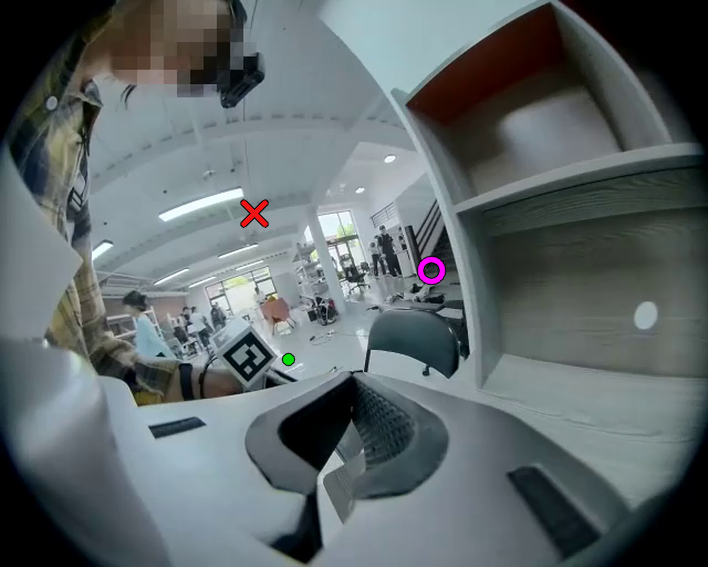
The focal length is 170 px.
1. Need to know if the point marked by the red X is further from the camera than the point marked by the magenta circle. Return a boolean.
false
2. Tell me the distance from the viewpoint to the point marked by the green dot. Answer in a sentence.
The camera sees the point marked by the green dot at a depth of 2.33 m.
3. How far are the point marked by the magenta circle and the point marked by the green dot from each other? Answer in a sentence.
The segment joining the point marked by the magenta circle and the point marked by the green dot has a length of 3.66 m.
